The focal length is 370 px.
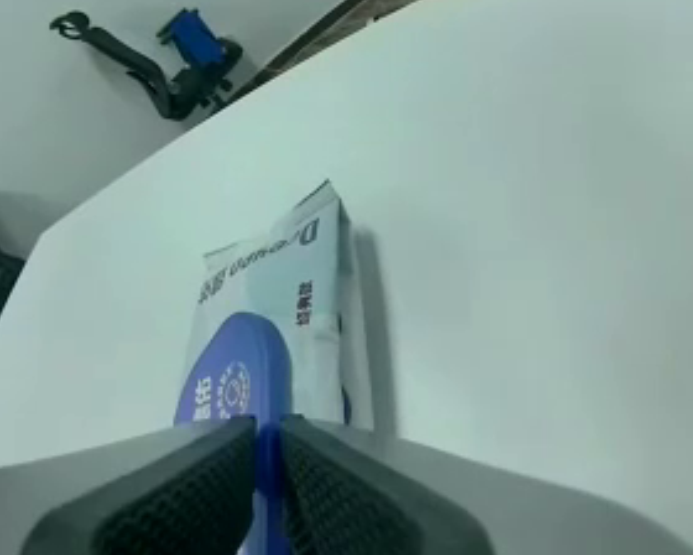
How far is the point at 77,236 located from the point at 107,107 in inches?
77.43

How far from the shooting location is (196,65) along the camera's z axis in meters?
1.493

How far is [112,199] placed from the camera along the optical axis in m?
0.419

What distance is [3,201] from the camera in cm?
171.5

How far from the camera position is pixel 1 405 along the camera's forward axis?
299mm

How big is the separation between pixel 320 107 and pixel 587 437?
0.932 feet

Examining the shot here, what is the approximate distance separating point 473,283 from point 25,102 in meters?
2.495

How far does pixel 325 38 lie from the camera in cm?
215.1

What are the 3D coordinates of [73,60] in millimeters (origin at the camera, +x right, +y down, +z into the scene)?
(-1514, -1215, 1530)

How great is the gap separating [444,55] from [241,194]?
0.193 metres

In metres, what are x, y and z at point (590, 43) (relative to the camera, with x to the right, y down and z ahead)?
(0.161, -0.140, 0.195)

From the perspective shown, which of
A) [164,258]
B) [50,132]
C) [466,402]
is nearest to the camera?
[466,402]

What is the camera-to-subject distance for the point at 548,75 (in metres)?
0.202

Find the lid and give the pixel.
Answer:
[241,395]

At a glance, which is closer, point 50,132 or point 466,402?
point 466,402

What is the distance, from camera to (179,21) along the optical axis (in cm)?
130.9

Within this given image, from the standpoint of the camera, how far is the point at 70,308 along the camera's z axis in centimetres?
32.9
